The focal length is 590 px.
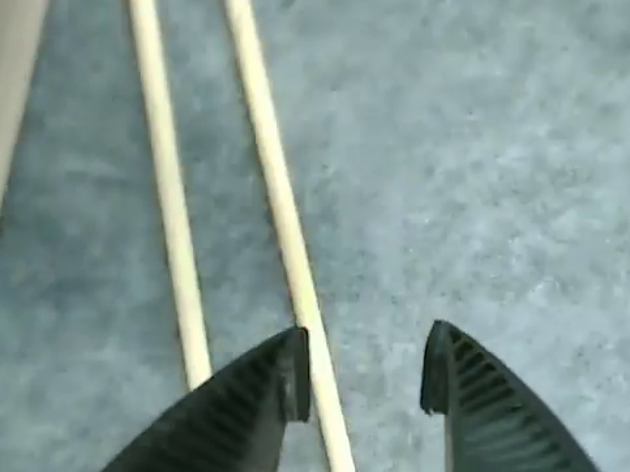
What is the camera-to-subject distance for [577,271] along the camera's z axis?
0.153 meters

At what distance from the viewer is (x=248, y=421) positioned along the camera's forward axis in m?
0.100

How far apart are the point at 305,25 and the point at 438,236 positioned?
0.063 meters

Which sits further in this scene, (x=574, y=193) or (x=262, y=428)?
(x=574, y=193)

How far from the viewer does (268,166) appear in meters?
0.148

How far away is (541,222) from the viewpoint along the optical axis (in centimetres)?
15.2

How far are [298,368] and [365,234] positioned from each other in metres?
0.042

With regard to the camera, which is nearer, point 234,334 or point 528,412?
point 528,412

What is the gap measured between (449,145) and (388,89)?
21 millimetres

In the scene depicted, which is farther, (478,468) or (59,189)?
(59,189)

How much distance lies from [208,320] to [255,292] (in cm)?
1.3

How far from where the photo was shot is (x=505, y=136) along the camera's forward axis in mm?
150

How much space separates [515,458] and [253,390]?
47mm

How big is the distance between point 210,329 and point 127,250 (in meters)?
0.028

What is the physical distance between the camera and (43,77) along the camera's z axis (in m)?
0.147

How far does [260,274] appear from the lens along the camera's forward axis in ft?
0.488

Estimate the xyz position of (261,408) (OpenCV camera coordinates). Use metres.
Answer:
(-0.009, 0.030, 0.105)

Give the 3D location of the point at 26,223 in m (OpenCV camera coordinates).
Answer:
(-0.069, -0.003, 0.148)

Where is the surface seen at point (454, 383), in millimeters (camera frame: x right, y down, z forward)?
(26, 27, 107)

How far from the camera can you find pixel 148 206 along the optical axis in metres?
0.149

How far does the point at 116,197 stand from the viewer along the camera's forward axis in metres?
0.148
